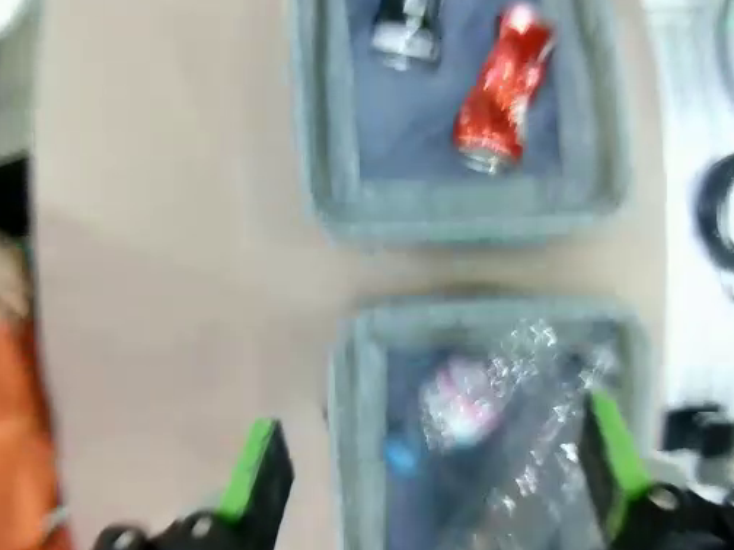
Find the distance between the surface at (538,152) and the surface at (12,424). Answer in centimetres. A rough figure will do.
Approx. 56cm.

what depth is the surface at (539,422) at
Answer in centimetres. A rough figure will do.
Approx. 41cm.

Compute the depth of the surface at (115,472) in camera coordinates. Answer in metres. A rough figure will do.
Approx. 0.48m.

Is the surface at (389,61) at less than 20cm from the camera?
No.

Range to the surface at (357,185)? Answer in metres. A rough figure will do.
Approx. 0.41m.

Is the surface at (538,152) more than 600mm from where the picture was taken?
No.

